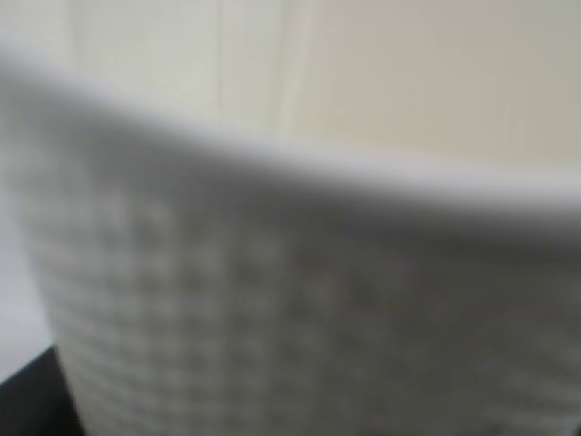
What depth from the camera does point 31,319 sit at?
231mm

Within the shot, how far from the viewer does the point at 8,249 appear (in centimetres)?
25.7

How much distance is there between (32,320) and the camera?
23.0 centimetres

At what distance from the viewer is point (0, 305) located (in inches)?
9.02

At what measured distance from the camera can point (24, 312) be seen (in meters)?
0.23
